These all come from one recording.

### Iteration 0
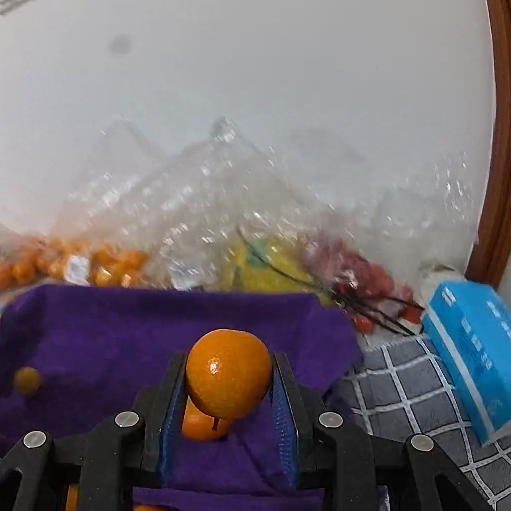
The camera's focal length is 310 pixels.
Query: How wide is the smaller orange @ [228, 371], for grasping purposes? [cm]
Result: 3.0 centimetres
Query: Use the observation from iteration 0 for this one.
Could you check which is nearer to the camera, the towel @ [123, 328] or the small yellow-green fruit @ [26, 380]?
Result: The small yellow-green fruit
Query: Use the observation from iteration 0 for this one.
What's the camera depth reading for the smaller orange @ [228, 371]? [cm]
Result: 9.9 centimetres

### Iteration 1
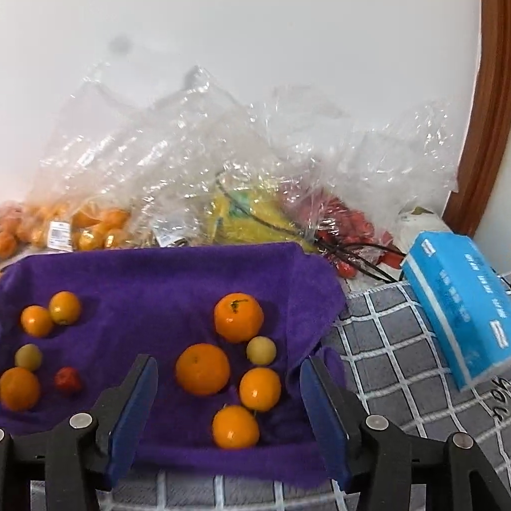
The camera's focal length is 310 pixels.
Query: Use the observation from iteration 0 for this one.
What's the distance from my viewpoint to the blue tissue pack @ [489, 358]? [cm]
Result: 17.6 centimetres
